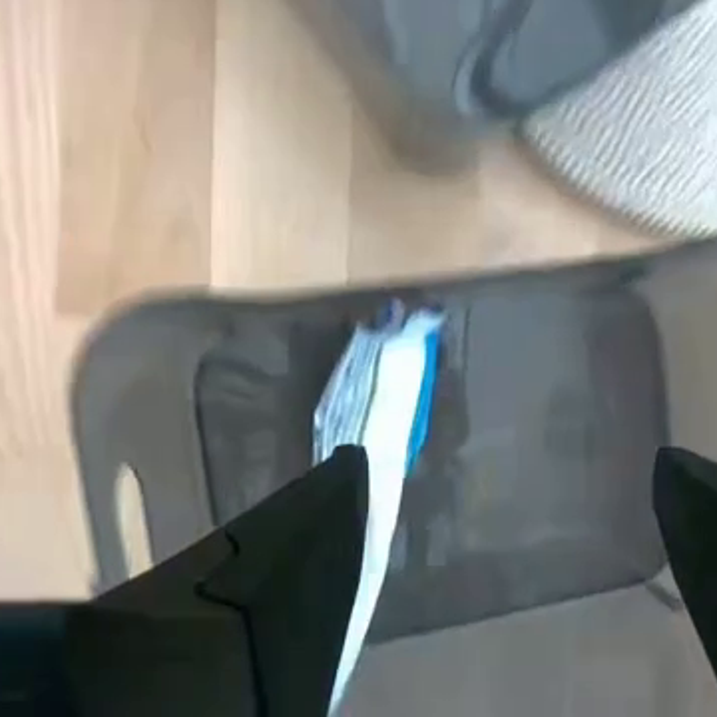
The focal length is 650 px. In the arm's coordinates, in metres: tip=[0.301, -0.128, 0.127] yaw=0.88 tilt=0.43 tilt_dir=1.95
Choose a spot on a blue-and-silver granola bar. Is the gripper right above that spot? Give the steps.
Blue-and-silver granola bar: at (385, 399)
Going straight down, the gripper lands at: (415, 424)
Error right in the image ≈ -0.011 m
Error up in the image ≈ 0.008 m
Image right, in the arm's axes = (cos(yaw), sin(yaw)) = (cos(0.88), sin(0.88)) = (0.637, 0.771)
Image up, in the arm's axes = (-sin(yaw), cos(yaw)) = (-0.771, 0.637)
Move = error right × image right + error up × image up = -0.011 × (0.637, 0.771) + 0.008 × (-0.771, 0.637) = (-0.013, -0.003) m
Target = tip + move = (0.301, -0.128) + (-0.013, -0.003) = (0.288, -0.131) m
Length of the move = √((-0.013)² + (-0.003)²) = 0.013 m
Lined up (within 0.02 m)? 0.013 < 0.02, so yes
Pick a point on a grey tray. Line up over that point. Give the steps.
Grey tray: at (710, 379)
Going straight down, the gripper lands at: (415, 424)
Error right in the image ≈ 0.106 m
Error up in the image ≈ 0.015 m
Image right, in the arm's axes = (cos(yaw), sin(yaw)) = (cos(0.88), sin(0.88)) = (0.637, 0.771)
Image up, in the arm's axes = (-sin(yaw), cos(yaw)) = (-0.771, 0.637)
Move = error right × image right + error up × image up = 0.106 × (0.637, 0.771) + 0.015 × (-0.771, 0.637) = (0.056, 0.091) m
Target = tip + move = (0.301, -0.128) + (0.056, 0.091) = (0.357, -0.037) m
Length of the move = √(0.056² + 0.091²) = 0.107 m
Lined up before moving (within 0.02 m)? 0.107 ≥ 0.02, so no
